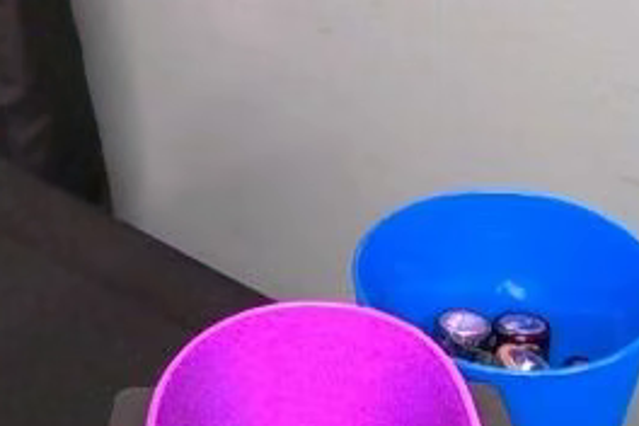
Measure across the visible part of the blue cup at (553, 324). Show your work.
Real size ≈ 6.3 cm
Endpoints: (428, 199), (630, 401)
Apparent size = sqrt((630 - 428)^2 + (401 - 199)^2) = 286 px
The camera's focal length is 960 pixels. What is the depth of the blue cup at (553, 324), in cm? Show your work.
Depth = focal length * real size / apparent size = 960 * 6.3 / 286 = 21.1 cm
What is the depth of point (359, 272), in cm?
20.3
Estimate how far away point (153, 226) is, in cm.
107.4
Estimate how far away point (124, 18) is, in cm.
94.3
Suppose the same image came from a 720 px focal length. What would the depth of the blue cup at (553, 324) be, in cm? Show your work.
Depth = focal length * real size / apparent size = 720 * 6.3 / 286 = 15.9 cm
